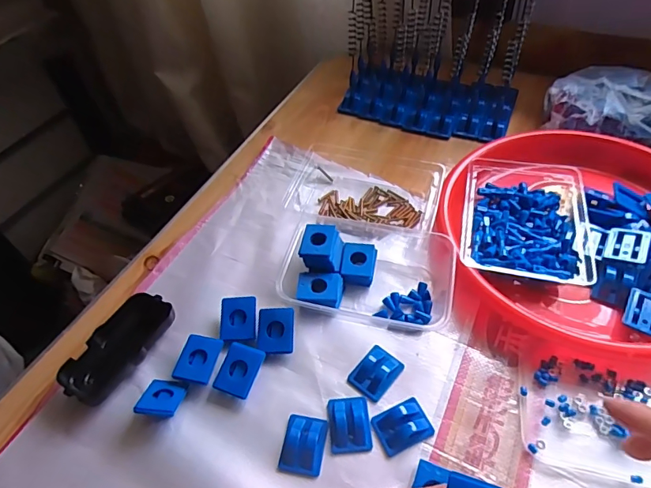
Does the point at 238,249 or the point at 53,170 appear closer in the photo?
the point at 238,249

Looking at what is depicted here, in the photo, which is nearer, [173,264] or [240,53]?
[173,264]

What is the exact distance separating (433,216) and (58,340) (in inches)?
16.19

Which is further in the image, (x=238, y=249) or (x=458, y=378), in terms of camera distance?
(x=238, y=249)

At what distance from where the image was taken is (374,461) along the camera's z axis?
366 mm

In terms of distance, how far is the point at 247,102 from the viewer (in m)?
0.97

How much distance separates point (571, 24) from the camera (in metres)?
0.68

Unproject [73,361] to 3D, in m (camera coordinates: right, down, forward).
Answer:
(-0.231, 0.108, 0.413)

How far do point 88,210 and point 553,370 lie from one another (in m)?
1.12

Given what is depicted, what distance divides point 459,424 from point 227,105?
2.670ft

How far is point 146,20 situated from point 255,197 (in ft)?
1.63

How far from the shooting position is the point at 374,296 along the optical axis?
46.6cm

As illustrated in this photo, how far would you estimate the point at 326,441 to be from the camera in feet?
1.23

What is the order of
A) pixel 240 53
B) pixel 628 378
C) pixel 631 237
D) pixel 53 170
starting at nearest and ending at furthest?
pixel 628 378 → pixel 631 237 → pixel 240 53 → pixel 53 170

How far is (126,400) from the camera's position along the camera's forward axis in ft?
1.33

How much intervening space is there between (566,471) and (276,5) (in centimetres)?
89.3

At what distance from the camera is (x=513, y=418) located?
37.8cm

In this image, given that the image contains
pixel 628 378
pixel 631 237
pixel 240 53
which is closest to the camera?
pixel 628 378

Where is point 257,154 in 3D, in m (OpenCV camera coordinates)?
(-0.095, -0.125, 0.630)

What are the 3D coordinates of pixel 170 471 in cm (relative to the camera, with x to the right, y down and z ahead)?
(-12.6, 18.5, 36.6)

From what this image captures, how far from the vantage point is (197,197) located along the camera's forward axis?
56.7 cm

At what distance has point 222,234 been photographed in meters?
0.54

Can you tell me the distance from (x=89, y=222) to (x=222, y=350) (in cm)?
90.1
